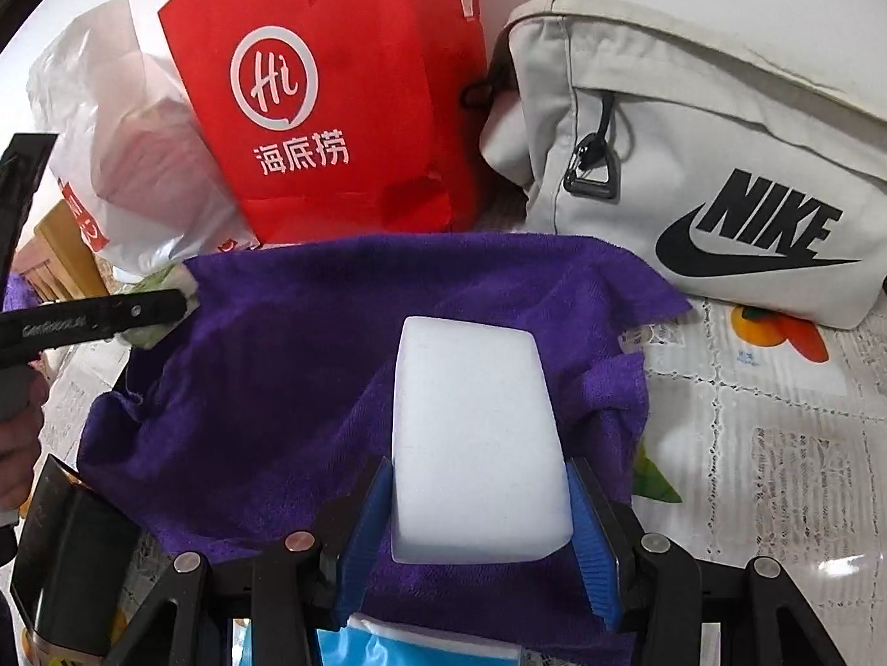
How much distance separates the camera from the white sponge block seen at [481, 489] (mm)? 108 mm
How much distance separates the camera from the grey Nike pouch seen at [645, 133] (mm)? 172 mm
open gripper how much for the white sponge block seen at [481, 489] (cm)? 5.2 cm
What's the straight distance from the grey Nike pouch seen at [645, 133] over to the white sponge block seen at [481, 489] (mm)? 193 mm
